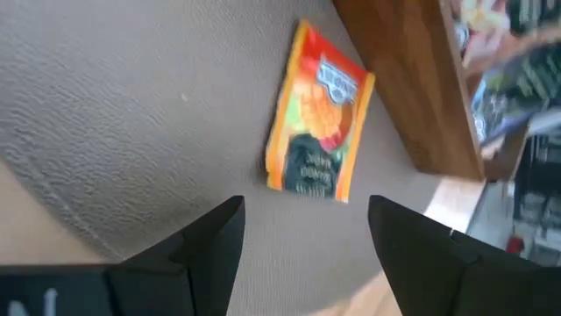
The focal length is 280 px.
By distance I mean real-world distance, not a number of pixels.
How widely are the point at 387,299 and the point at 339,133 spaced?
0.176 meters

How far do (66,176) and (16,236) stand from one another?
0.018m

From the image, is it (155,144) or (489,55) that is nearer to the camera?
(155,144)

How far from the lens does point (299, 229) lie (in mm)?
148

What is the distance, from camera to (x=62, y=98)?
0.075m

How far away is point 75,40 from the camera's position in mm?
75

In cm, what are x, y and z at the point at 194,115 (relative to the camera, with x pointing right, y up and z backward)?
(-3.1, 1.6, -10.0)

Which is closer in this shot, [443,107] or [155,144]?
[155,144]

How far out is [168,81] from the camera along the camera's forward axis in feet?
0.304

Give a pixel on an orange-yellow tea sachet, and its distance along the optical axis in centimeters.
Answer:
[319, 114], 13.3 centimeters

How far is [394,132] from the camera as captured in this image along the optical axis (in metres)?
0.202

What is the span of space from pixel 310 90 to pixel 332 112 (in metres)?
0.018

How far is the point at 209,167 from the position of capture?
0.353ft

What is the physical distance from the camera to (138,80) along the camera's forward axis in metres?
0.087

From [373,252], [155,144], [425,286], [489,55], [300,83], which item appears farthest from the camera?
[373,252]

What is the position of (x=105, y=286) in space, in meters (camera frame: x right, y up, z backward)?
(-0.022, -0.016, -0.035)

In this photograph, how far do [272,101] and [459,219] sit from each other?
0.349 meters

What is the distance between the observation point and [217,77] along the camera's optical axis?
0.104 meters
